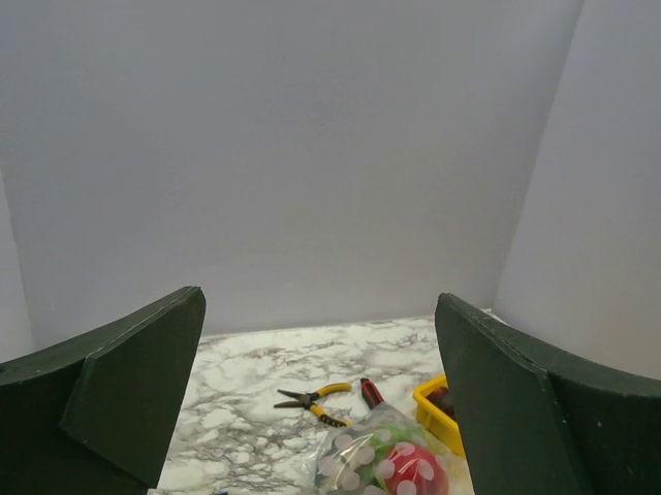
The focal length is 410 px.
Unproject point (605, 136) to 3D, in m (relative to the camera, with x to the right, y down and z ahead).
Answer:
(0.631, -0.269, 0.927)

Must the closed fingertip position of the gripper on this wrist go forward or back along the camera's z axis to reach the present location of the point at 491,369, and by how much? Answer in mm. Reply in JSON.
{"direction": "back", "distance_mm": 54}

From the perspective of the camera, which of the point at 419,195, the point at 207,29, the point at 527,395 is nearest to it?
the point at 527,395

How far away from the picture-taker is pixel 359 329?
105.1cm

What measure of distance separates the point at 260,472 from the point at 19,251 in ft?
1.934

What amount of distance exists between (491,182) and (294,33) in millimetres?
625

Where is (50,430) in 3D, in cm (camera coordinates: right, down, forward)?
(-5.0, 3.1, 7.0)

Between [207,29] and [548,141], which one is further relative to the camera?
[548,141]

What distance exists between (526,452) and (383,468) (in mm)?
536

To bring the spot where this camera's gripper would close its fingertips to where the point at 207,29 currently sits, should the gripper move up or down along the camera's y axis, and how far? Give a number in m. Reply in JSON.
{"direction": "up", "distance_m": 0.411}

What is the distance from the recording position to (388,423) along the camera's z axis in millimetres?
620

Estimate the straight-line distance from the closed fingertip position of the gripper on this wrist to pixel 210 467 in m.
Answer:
0.597

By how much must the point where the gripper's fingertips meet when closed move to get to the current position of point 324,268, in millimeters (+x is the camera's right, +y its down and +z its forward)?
(-14, 21, 844)

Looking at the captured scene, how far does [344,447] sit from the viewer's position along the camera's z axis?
60.1 centimetres

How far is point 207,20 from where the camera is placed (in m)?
0.699

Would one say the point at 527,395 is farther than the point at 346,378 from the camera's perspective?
No

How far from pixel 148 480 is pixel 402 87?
2.932ft

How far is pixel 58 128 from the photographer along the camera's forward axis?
68.5 centimetres

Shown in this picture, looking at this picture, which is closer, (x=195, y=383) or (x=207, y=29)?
(x=207, y=29)

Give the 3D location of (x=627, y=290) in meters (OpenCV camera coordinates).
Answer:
(0.659, 0.085, 0.896)

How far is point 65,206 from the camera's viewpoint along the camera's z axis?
736 mm

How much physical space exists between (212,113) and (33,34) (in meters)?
0.286

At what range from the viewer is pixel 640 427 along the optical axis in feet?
0.160

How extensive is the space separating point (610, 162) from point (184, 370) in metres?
1.074

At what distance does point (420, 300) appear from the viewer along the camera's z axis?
1.150 m

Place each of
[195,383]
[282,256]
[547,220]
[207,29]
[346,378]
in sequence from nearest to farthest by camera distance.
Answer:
[207,29] < [195,383] < [346,378] < [282,256] < [547,220]

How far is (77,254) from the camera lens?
77.5 cm
